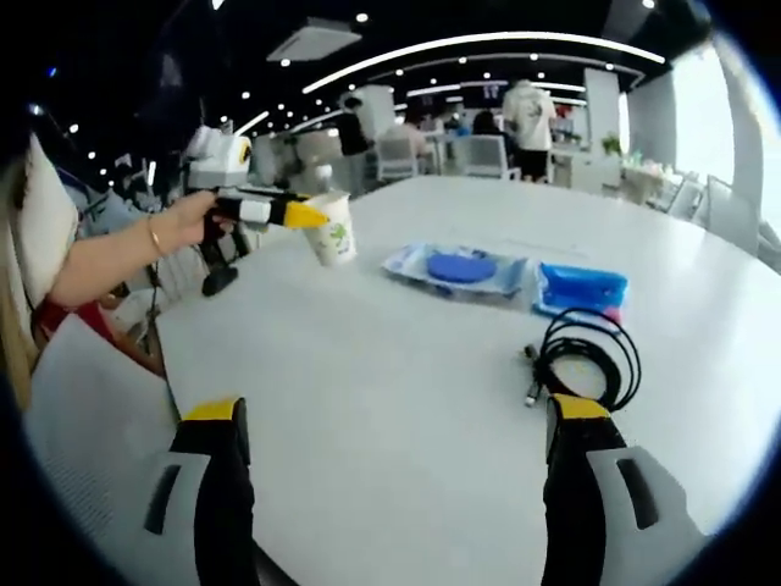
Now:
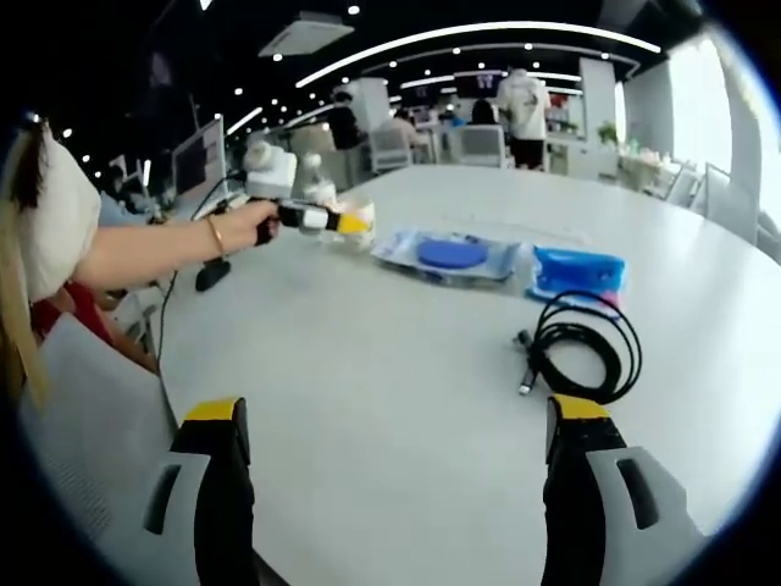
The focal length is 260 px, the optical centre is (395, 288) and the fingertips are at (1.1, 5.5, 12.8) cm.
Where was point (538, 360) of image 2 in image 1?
[543, 373]
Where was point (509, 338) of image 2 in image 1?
[515, 352]
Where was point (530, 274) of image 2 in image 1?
[536, 289]
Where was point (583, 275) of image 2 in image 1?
[587, 291]
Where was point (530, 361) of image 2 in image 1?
[535, 375]
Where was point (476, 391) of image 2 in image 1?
[483, 402]
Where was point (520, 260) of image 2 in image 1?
[527, 276]
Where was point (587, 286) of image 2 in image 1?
[591, 302]
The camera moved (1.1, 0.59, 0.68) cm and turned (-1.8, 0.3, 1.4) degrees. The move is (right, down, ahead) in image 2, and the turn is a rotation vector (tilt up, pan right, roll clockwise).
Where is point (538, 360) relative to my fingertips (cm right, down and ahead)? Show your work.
In image 1: (543, 373)
Lens distortion: too large to triangulate
Estimated depth ≈ 19.0 cm
Right of the camera ≈ 12.1 cm
Down from the camera ≈ 6.1 cm
Offset = (right, down, depth) - fingertips = (12.1, 6.1, 19.0) - (1.1, 5.5, 12.8) = (11.0, 0.6, 6.2) cm
Between the fingers? no
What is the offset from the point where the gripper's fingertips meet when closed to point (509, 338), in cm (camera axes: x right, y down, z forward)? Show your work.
In image 1: (515, 352)
Lens distortion: small
With the camera's turn undone = (515, 352) rotated by (1.8, -0.3, -1.4) degrees = (514, 340)
Disparity in x = 514 - 509 = 5 px, too small to triangulate
Estimated depth ≈ 23.6 cm
Right of the camera ≈ 11.3 cm
Down from the camera ≈ 5.0 cm
Offset = (right, down, depth) - fingertips = (11.3, 5.0, 23.6) - (1.1, 5.5, 12.8) = (10.2, -0.5, 10.8) cm
Between the fingers? no
